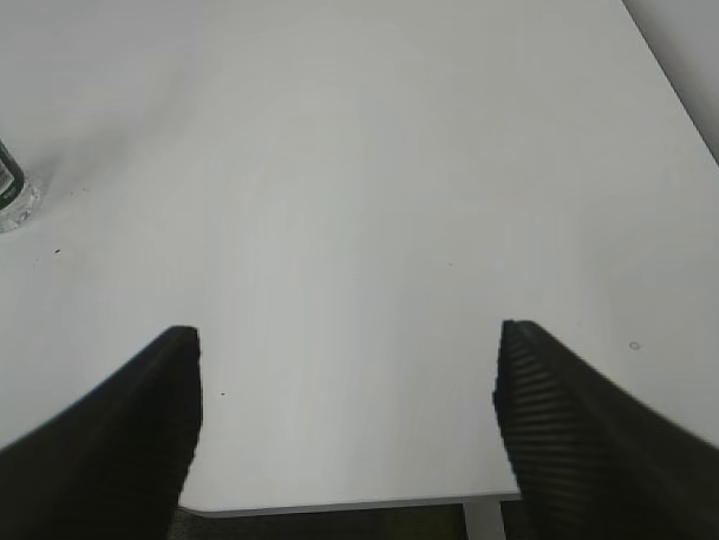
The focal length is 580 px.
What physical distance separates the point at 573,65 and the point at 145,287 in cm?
42.9

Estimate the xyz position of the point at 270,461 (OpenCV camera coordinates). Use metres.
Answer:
(-0.052, 0.111, 0.344)

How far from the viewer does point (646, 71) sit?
539 millimetres

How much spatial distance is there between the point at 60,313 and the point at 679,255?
1.433ft

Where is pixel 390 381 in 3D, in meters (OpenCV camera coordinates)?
(0.019, 0.070, 0.370)

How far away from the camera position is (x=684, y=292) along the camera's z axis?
40.4 cm

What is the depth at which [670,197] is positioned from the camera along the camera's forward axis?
0.451m

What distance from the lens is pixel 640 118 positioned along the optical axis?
0.502m

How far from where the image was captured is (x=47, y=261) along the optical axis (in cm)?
42.5

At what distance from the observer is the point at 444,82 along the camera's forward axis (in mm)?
534

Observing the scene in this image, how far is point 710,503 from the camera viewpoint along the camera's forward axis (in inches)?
2.48

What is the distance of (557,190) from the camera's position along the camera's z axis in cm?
45.7

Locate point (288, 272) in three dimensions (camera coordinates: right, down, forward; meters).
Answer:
(-0.051, 0.002, 0.417)

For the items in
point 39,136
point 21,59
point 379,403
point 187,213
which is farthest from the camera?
point 21,59

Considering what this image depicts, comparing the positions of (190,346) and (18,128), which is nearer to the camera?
(190,346)

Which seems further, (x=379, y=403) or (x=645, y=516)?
(x=379, y=403)

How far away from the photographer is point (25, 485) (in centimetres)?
6.9

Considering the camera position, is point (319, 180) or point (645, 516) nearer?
point (645, 516)

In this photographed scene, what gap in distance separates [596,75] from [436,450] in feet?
1.266

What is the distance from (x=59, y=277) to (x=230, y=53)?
10.79 inches

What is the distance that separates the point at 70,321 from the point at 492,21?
0.479 metres

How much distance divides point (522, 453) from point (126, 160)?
453 mm

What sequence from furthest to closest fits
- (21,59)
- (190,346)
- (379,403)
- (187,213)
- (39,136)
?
(21,59) → (39,136) → (187,213) → (379,403) → (190,346)
